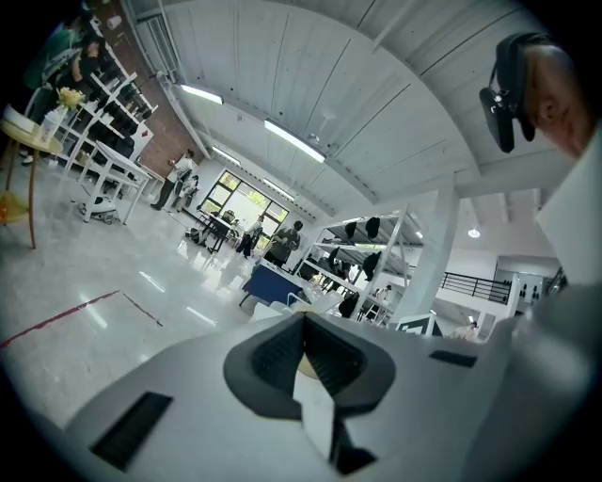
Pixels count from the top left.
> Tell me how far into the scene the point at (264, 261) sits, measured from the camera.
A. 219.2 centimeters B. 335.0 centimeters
A
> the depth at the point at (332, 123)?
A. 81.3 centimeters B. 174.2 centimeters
B
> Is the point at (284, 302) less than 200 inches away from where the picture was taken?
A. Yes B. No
A
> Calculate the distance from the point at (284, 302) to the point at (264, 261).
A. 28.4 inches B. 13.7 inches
A
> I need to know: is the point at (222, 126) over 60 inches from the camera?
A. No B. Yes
B
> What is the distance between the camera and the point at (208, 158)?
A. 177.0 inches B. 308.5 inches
A
